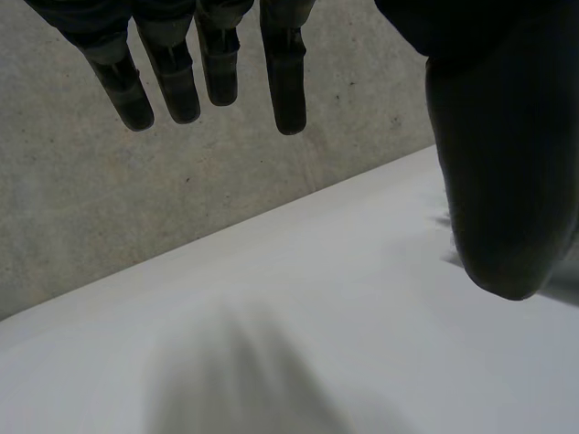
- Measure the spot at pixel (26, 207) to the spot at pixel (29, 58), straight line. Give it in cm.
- Best guess: 22.1 cm.
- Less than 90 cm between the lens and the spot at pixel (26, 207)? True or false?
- true
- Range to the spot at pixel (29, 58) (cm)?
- It's 52.8 cm away.
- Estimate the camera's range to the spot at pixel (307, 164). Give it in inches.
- I'd say 27.1 in.
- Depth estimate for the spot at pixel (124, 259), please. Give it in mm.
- I'd say 591 mm.
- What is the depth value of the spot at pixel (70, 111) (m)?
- 0.550 m.
